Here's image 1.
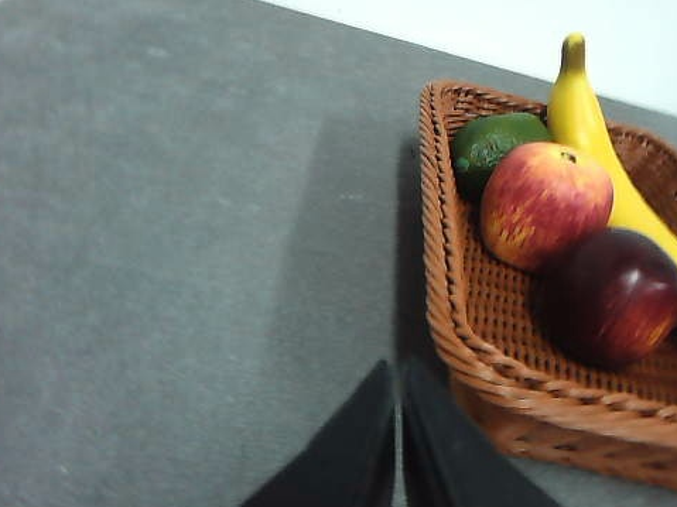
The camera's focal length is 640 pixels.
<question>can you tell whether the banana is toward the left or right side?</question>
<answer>right</answer>
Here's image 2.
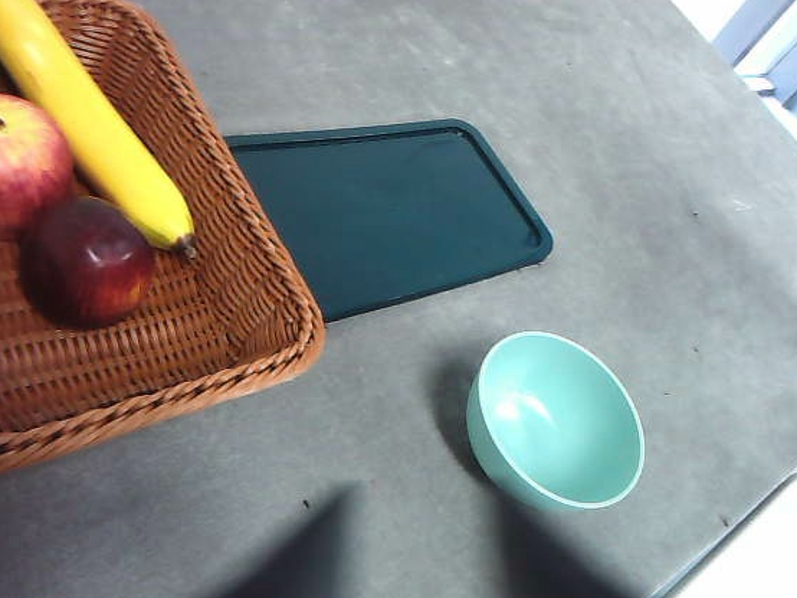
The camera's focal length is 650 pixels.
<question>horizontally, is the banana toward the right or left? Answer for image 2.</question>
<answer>left</answer>
